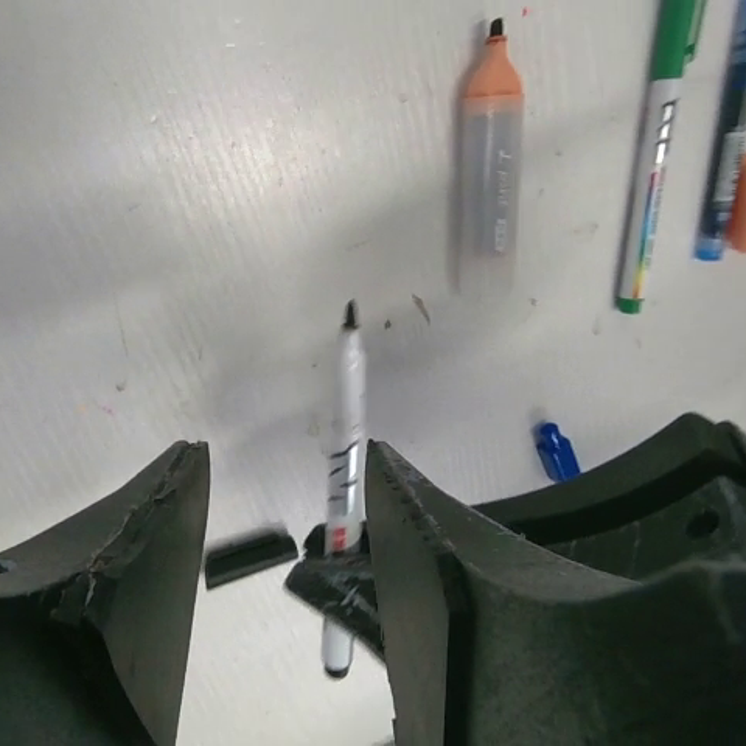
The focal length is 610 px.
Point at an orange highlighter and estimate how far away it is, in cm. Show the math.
Position in the image: (490, 156)
Edge pixels: (461, 156), (519, 158)
Size in pixels = sqrt((519 - 461)^2 + (158 - 156)^2) = 58 px
Real size: about 2.2 cm
Distance = focal length * real size / size in pixels = 610 * 2.2 / 58 = 23.1 cm
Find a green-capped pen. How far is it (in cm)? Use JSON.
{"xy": [650, 156], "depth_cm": 26.0}
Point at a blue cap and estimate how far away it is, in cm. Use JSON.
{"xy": [554, 451], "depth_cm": 29.4}
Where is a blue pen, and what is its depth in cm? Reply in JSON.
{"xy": [726, 140], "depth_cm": 27.1}
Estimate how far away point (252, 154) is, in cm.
21.4
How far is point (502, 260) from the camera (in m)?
0.24
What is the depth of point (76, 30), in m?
0.19
